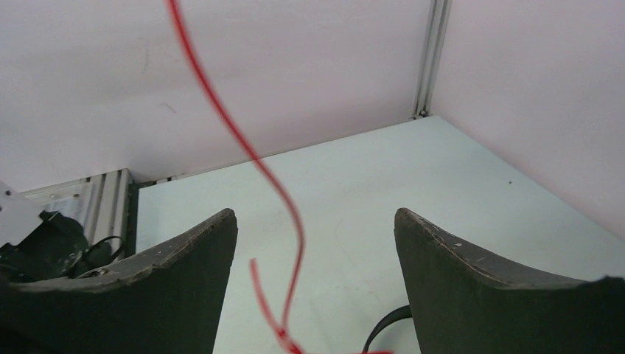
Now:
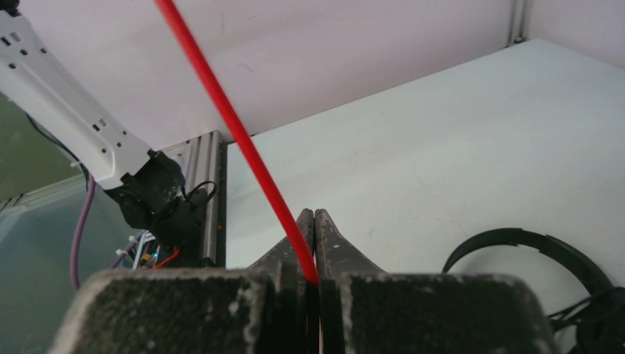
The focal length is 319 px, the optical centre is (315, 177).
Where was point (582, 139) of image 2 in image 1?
[471, 215]
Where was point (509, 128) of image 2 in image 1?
[417, 199]
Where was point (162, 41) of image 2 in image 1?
[69, 68]
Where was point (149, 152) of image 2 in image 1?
[42, 214]
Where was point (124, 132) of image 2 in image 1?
[7, 192]
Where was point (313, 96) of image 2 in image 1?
[238, 143]
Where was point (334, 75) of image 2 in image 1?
[261, 125]
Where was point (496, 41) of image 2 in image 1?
[405, 112]
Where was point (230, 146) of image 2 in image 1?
[142, 190]
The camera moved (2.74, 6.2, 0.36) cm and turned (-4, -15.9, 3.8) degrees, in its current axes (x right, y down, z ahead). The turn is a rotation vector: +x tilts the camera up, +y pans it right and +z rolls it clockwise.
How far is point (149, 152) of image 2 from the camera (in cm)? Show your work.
Same point in image 1: (42, 214)
Lens distortion: small
Without the rotation = (42, 214) rotated by (4, 15.9, -3.8) degrees = (171, 200)
Disparity in y = 200 - 152 = 48 px
Pixels from centre = 200 - 177 = 23 px
Depth = (focal length * move down - pixels from centre * move ahead) / disparity = (319 * 6.2 - 23 * 0.36) / 48 = (1977.8 - 8.28) / 48 = 1969.52 / 48 = 41.0 cm
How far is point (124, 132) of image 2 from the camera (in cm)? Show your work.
Same point in image 1: (7, 192)
Lens distortion: small
Without the rotation = (7, 192) rotated by (4, 15.9, -3.8) degrees = (146, 183)
Disparity in y = 183 - 132 = 51 px
Pixels from centre = 183 - 177 = 6 px
Depth = (focal length * move down - pixels from centre * move ahead) / disparity = (319 * 6.2 - 6 * 0.36) / 51 = (1977.8 - 2.16) / 51 = 1975.64 / 51 = 38.7 cm
